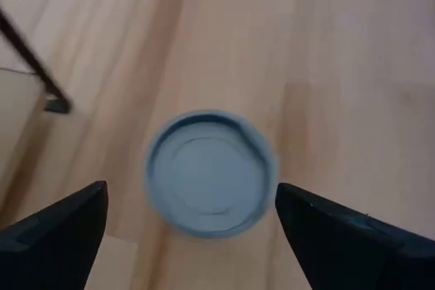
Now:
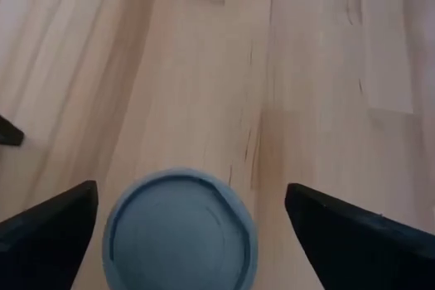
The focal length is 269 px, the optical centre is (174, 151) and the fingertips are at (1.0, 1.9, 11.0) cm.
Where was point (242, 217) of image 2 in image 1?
[264, 153]
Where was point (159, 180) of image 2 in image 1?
[191, 120]
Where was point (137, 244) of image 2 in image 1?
[171, 172]
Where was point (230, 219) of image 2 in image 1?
[253, 155]
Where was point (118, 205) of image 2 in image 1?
[155, 140]
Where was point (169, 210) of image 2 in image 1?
[197, 145]
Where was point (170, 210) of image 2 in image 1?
[198, 145]
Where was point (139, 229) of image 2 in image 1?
[172, 161]
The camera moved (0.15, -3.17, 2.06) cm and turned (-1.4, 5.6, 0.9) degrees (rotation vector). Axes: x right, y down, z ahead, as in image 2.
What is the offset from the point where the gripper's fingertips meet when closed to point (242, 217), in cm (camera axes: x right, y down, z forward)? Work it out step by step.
Match in image 1: (264, 153)
Lens distortion: small
With the camera's turn undone = (264, 153) rotated by (1.4, -5.6, -0.9) degrees = (236, 145)
Shift in y = 145 - 217 = -72 px
Pixels from centre = 145 - 151 = -6 px
Depth = (focal length * move down - pixels from centre * move ahead) / shift = (269 * (-3.17) - (-6) * 2.06) / (-72) = (-852.73 - (-12.36)) / (-72) = -840.37 / (-72) = 11.7 cm
Right of the camera = (x - centre x) * depth / focal length = (242 - 174) * 11.7 / 269 = 3.0 cm
Down from the camera = (y - centre y) * depth / focal length = (217 - 151) * 11.7 / 269 = 2.9 cm
Offset = (right, down, depth) - fingertips = (3.0, 2.9, 11.7) - (1.0, 1.9, 11.0) = (2.0, 1.0, 0.7) cm
Would the fingertips close on that exact spot? maybe
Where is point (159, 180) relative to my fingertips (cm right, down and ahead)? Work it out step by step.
Match in image 1: (191, 120)
Lens distortion: small
With the camera's turn undone = (191, 120) rotated by (1.4, -5.6, -0.9) degrees = (164, 113)
Shift in y = 113 - 180 = -67 px
Pixels from centre = 113 - 151 = -38 px
Depth = (focal length * move down - pixels from centre * move ahead) / shift = (269 * (-3.17) - (-38) * 2.06) / (-67) = (-852.73 - (-78.28)) / (-67) = -774.45 / (-67) = 11.6 cm
Right of the camera = (x - centre x) * depth / focal length = (159 - 174) * 11.6 / 269 = -0.6 cm
Down from the camera = (y - centre y) * depth / focal length = (180 - 151) * 11.6 / 269 = 1.3 cm
Offset = (right, down, depth) - fingertips = (-0.6, 1.3, 11.6) - (1.0, 1.9, 11.0) = (-1.6, -0.6, 0.6) cm
Would the fingertips close on that exact spot? maybe
